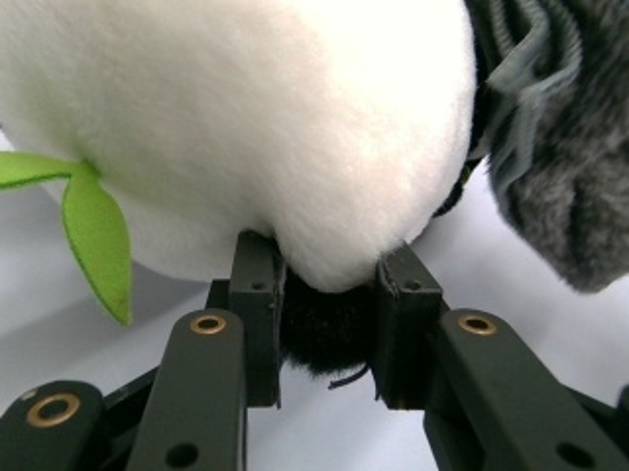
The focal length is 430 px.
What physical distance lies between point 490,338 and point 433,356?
0.038ft

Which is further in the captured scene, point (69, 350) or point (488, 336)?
point (69, 350)

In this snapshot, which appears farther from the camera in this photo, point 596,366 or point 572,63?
point 596,366

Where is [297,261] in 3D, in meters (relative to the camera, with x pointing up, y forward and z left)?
(-0.006, 0.091, 0.004)

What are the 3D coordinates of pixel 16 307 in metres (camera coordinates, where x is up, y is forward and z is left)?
(-0.023, 0.129, 0.096)

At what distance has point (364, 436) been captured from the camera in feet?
0.551

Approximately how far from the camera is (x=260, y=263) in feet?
0.273

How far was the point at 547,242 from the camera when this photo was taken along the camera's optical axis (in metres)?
0.169

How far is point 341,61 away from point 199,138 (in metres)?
0.031

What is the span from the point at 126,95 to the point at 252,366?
5.8 cm

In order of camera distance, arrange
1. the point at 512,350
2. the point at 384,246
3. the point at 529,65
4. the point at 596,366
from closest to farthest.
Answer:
the point at 512,350, the point at 384,246, the point at 529,65, the point at 596,366

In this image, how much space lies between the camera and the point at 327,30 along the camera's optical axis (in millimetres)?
74

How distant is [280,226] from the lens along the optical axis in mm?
89

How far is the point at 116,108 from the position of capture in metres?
0.083

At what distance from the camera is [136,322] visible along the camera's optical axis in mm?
147

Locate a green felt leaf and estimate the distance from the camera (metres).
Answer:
(93, 230), 0.089 metres

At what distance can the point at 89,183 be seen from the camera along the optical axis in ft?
0.303

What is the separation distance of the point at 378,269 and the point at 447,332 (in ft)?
0.071
